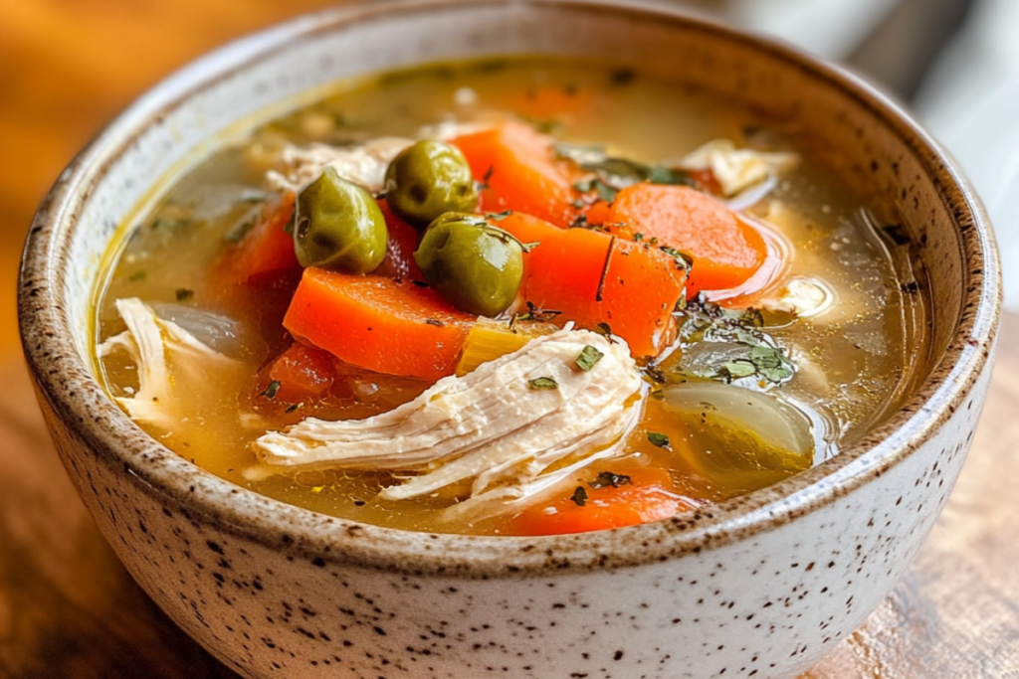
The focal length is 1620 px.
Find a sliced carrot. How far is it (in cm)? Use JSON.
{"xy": [377, 324], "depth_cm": 21.6}
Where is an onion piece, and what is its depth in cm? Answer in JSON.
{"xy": [745, 413], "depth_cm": 21.5}
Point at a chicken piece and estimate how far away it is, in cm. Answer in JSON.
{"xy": [485, 424], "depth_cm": 20.8}
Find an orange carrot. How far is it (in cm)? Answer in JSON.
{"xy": [600, 282], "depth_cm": 22.0}
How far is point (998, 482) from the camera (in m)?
0.253
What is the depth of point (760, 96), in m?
0.288
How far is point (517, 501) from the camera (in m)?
0.204
